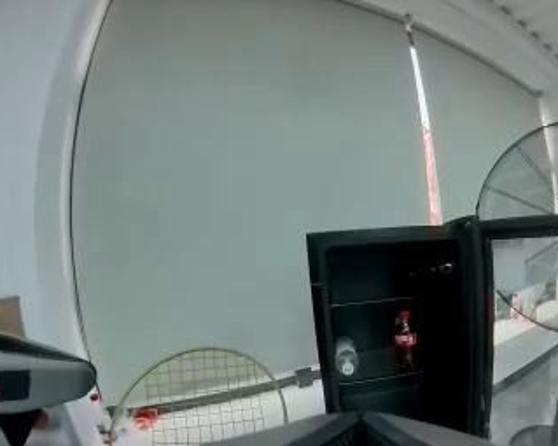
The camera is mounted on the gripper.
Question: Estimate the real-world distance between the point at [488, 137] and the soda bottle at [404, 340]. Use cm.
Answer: 180.7 cm

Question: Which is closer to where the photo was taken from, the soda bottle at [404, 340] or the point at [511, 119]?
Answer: The soda bottle at [404, 340]

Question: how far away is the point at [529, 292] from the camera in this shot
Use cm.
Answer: 38.0 cm

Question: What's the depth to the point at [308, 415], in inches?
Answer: 34.4 in

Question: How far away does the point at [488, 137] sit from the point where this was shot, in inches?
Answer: 61.8 in

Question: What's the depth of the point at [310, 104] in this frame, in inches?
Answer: 51.2 in

